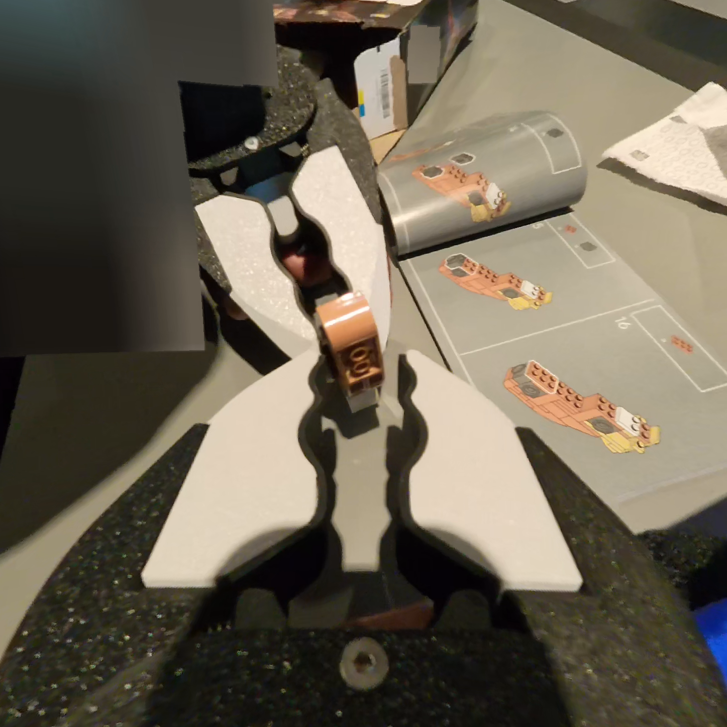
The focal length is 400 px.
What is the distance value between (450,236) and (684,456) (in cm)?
17.5

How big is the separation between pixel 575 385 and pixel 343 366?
0.424 ft

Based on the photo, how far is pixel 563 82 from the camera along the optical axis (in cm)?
40.7

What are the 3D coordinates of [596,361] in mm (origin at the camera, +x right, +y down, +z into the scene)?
(120, 0, 210)

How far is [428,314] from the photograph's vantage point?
0.243 meters

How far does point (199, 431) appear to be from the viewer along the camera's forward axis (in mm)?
91

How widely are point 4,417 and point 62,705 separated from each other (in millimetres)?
268

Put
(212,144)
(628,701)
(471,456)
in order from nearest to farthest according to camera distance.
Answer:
(628,701) < (471,456) < (212,144)

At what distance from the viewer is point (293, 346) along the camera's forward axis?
169mm

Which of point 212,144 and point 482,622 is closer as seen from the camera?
point 482,622

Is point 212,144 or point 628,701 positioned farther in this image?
point 212,144

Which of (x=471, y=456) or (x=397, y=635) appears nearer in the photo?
(x=397, y=635)

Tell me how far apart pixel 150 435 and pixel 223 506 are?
0.576 feet

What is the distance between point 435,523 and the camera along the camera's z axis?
70 millimetres

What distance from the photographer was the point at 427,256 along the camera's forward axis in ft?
0.897

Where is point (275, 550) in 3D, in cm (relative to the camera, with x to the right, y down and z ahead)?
(-1.5, 3.1, 6.5)

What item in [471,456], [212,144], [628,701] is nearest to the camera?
[628,701]

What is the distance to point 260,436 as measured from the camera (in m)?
0.090

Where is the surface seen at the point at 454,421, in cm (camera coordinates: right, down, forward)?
(2.2, 1.4, 9.5)

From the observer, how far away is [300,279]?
0.742 feet

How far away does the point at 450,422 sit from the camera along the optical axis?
0.095 meters

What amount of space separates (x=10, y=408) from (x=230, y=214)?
0.201 meters

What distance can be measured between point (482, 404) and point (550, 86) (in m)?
0.436
